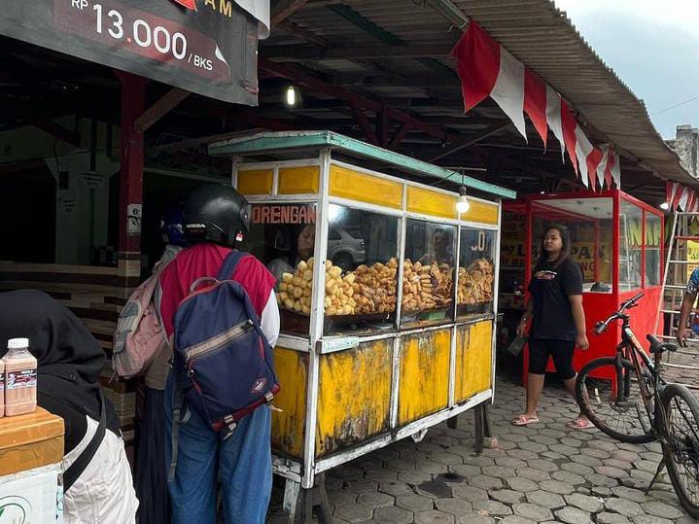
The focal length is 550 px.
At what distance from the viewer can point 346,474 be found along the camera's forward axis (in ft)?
12.9

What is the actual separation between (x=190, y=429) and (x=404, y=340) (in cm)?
152

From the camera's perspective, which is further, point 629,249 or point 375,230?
point 629,249

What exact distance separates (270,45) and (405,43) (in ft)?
3.37

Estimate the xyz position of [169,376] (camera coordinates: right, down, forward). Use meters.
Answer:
(-0.83, 0.53, 2.52)

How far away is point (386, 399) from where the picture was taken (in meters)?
3.33

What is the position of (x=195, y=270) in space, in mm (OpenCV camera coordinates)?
(-713, 41, 2533)

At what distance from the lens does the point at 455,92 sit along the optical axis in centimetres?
490

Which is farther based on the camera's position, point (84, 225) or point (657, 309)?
point (657, 309)

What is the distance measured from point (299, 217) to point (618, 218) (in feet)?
14.9

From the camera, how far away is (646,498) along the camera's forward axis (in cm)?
373

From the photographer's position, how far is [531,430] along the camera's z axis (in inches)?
200

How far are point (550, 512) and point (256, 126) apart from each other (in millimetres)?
4297

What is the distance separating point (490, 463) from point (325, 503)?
185 cm

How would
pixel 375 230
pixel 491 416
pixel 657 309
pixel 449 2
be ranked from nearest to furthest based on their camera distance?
pixel 449 2 < pixel 375 230 < pixel 491 416 < pixel 657 309

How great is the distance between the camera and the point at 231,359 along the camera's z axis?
2.23 m

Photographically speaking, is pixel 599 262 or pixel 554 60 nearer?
pixel 554 60

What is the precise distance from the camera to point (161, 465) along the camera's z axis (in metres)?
2.77

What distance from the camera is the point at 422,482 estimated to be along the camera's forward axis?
387cm

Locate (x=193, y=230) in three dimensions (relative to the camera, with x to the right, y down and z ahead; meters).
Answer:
(-0.73, -0.15, 2.55)

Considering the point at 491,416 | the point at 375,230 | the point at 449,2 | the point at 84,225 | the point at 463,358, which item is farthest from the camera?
the point at 84,225

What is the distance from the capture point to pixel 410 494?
3676 mm

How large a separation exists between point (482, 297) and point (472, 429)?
1350mm
